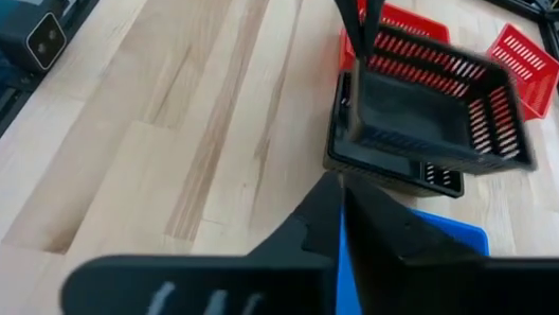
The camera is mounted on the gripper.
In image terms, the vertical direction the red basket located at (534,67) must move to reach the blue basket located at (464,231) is down.
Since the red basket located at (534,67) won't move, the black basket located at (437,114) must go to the right in the image to meet it.
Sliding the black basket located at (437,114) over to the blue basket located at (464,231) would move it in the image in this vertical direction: down.
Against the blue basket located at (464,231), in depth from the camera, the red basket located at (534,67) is farther.
